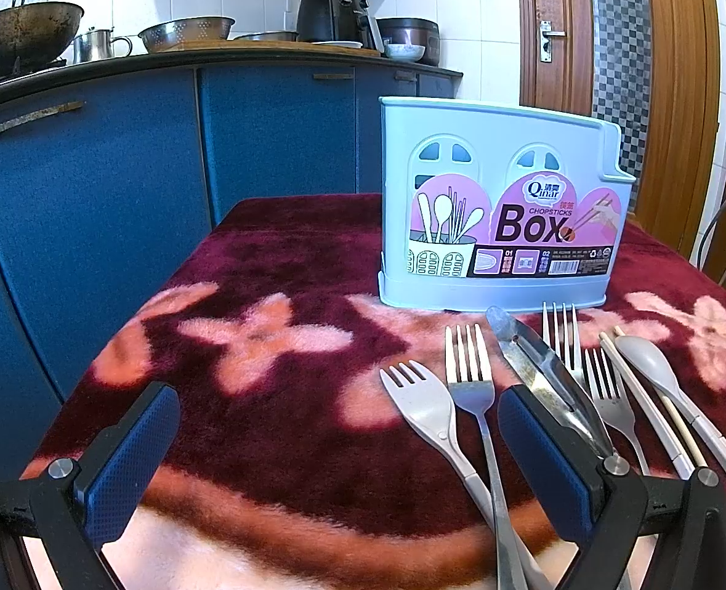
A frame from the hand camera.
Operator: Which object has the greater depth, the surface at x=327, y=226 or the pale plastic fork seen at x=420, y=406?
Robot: As for the surface at x=327, y=226 and the pale plastic fork seen at x=420, y=406, the farther away is the surface at x=327, y=226.
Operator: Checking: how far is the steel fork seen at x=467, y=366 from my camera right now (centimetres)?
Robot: From the viewpoint of this photo, the steel fork seen at x=467, y=366 is 19.7 cm away.
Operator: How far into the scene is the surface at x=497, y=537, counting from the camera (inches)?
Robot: The range from the camera to the surface at x=497, y=537 is 4.4 in.
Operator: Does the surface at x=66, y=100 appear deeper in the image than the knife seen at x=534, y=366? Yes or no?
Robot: Yes
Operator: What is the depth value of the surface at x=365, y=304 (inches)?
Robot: Seen from the camera, the surface at x=365, y=304 lies at a depth of 10.2 in.
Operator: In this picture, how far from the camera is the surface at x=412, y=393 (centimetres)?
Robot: Seen from the camera, the surface at x=412, y=393 lies at a depth of 17.6 cm.
